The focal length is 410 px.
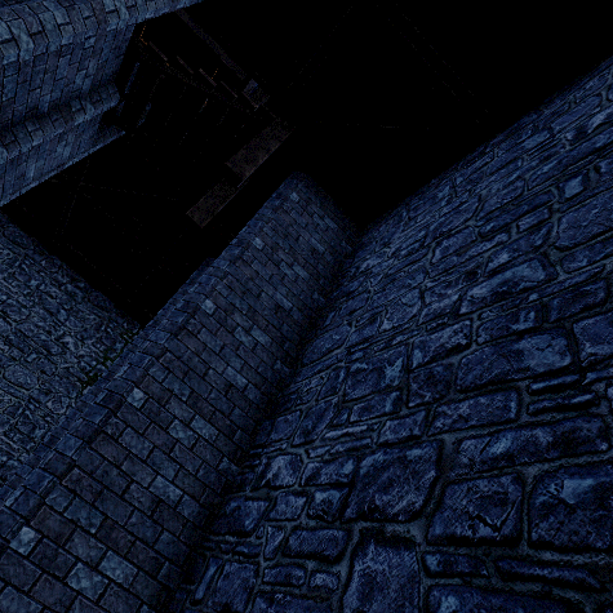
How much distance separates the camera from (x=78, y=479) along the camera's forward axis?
411 centimetres

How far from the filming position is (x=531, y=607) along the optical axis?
2.01 metres

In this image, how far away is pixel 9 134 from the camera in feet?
15.7

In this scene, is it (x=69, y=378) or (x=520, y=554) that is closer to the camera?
(x=520, y=554)

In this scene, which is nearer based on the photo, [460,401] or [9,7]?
[460,401]

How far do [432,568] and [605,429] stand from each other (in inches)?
46.6

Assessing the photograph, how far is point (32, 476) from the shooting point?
4045 millimetres

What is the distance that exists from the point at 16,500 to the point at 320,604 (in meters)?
2.95

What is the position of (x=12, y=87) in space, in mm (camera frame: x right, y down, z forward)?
(-3263, -2435, 4217)

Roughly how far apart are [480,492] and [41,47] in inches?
223

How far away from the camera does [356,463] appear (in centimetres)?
356

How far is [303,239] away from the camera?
7.26m

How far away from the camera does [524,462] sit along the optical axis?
8.07 ft

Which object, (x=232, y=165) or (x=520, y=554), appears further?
(x=232, y=165)

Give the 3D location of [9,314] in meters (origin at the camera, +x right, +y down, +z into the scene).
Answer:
(-9.54, 0.21, 12.94)

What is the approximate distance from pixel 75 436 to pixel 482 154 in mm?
6497

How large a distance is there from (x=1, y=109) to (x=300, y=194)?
15.4 feet

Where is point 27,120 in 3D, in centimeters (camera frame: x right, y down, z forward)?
(-359, -239, 494)

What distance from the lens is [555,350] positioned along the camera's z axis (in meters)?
2.79

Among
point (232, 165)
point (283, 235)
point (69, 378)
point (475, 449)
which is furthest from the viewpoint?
point (69, 378)

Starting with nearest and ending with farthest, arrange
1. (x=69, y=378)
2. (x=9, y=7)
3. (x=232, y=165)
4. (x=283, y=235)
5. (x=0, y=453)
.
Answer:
(x=9, y=7), (x=232, y=165), (x=283, y=235), (x=0, y=453), (x=69, y=378)

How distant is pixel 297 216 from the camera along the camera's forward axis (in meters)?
7.38

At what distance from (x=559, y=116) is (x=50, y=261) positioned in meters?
15.3
